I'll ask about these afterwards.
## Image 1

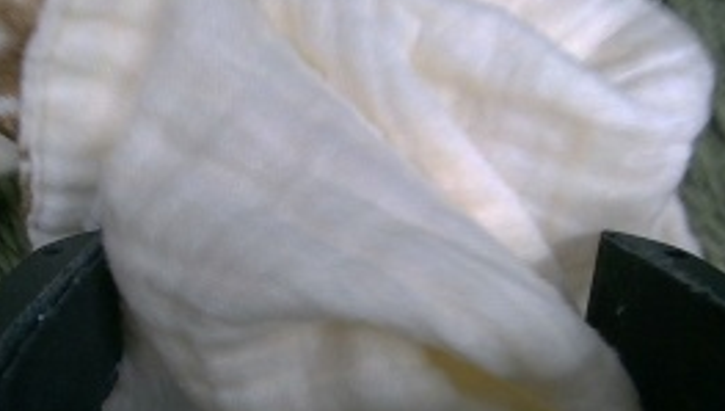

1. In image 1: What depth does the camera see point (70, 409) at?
7.4 centimeters.
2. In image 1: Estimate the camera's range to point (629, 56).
10.6 centimeters.
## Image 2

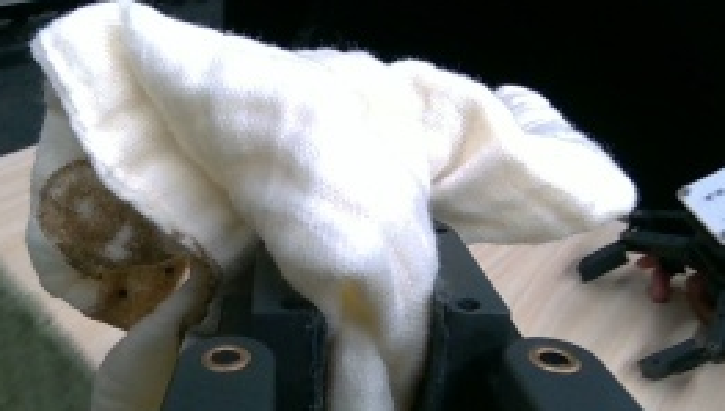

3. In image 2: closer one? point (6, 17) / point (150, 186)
Point (150, 186).
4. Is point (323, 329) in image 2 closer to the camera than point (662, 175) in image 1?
Yes.
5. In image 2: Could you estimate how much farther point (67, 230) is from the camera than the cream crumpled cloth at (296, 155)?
2.2 centimeters.
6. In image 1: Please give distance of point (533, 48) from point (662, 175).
3.0 centimeters.
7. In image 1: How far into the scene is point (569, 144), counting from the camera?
10.1 centimeters.
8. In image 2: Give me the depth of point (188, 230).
9.1 centimeters.
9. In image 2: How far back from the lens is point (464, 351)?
7.9 centimeters.
